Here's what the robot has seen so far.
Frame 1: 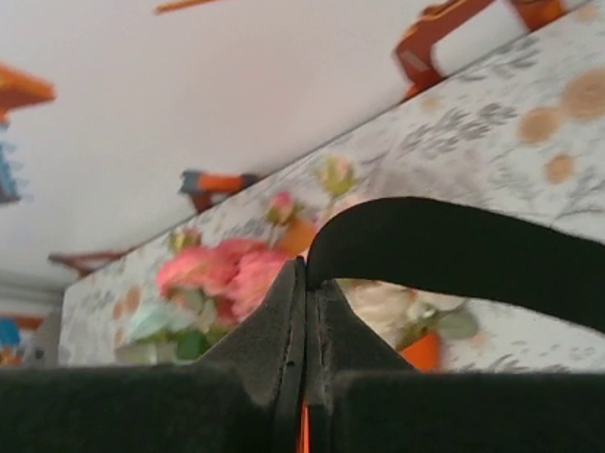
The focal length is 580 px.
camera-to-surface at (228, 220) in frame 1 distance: 67.1 cm
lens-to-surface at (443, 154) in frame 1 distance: 47.1 cm
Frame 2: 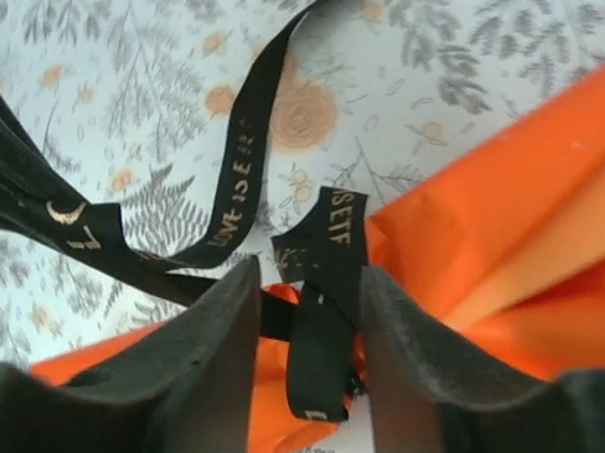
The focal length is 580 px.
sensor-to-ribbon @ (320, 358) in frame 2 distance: 21.3 cm
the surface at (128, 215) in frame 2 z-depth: 35.7 cm
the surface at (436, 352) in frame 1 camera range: 42.8 cm
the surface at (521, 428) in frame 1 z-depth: 3.2 cm
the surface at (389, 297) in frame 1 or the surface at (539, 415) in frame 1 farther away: the surface at (389, 297) in frame 1
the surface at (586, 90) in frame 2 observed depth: 22.1 cm
